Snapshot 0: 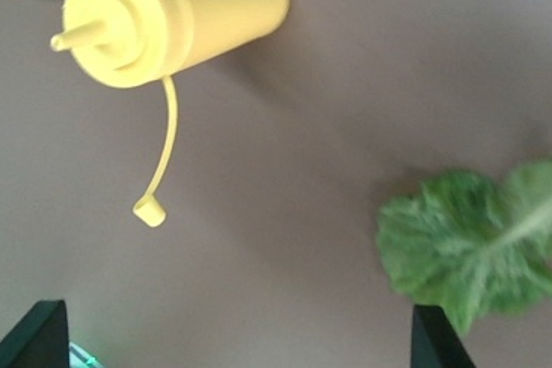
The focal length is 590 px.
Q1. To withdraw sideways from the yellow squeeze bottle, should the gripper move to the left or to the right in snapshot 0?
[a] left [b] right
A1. b

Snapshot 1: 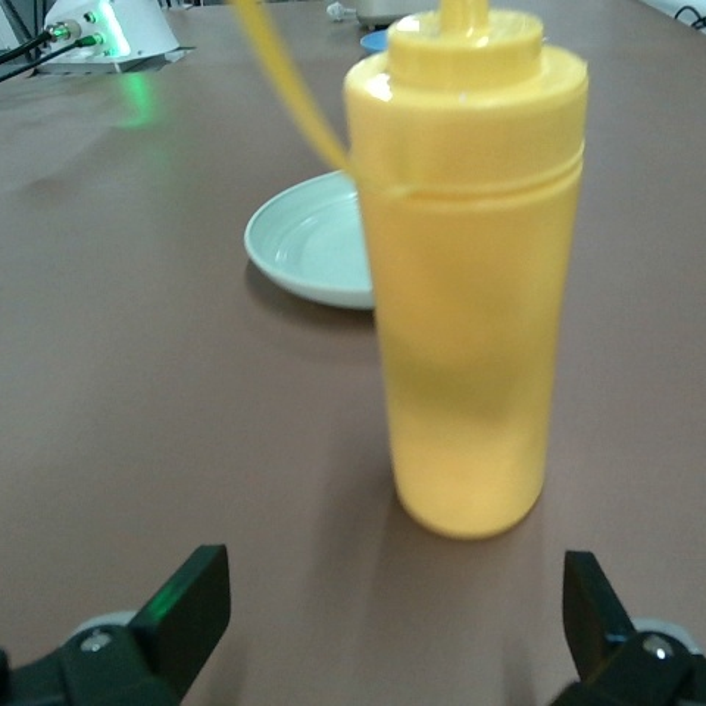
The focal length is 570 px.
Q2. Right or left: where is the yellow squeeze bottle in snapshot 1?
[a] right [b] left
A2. a

